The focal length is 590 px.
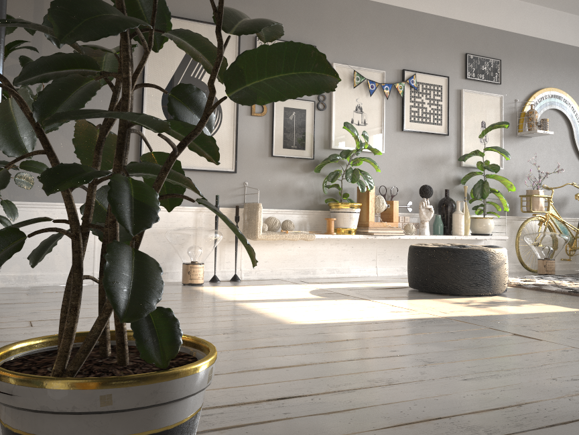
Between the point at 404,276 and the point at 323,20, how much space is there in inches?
97.7

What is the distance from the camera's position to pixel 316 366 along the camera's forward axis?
212 centimetres

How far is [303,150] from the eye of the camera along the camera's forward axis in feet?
17.2

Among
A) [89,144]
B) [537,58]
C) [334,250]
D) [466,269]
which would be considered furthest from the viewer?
[537,58]

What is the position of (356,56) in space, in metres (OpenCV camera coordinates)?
(0.64, -1.51, 5.51)

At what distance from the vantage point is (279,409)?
1649 millimetres

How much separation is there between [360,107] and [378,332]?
124 inches

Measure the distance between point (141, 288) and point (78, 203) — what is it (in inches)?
152

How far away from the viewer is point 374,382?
1.93 metres

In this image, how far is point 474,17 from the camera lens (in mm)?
6180

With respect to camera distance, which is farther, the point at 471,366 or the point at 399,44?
the point at 399,44

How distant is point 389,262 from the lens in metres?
5.68

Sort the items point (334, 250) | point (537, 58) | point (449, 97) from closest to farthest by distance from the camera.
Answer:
1. point (334, 250)
2. point (449, 97)
3. point (537, 58)

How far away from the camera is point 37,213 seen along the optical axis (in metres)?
4.27

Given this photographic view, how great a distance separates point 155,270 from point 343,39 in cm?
497

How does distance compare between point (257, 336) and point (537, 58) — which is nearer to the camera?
point (257, 336)

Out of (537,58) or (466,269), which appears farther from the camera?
(537,58)

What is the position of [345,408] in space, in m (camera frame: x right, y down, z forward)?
(0.15, 0.52, 1.67)

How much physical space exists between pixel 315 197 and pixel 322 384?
3.50 metres

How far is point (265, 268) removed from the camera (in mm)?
5098

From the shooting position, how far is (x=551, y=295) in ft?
14.4

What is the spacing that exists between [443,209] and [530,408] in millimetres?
4233

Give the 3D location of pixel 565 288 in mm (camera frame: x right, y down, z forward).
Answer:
(2147, 546, 4647)
